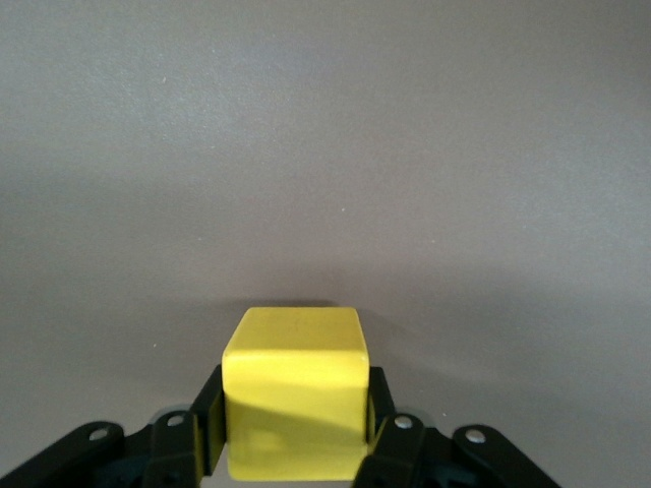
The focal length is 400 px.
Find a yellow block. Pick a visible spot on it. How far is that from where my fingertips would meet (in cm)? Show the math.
Where the fingertips would meet: at (302, 388), depth: about 16.4 cm
Yellow block: at (295, 363), depth: about 13.5 cm
Forward = object depth - fingertip depth = 13.5 - 16.4 = -2.9 cm
Right of the fingertips: about 0.0 cm
Down from the fingertips: about -1.9 cm
Distance = sqrt(forward^2 + right^2 + down^2) = sqrt((-2.9)^2 + 0.0^2 + (-1.9)^2) = 3.5 cm
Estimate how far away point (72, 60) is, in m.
0.18
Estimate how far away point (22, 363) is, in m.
0.20
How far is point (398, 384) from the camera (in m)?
0.20
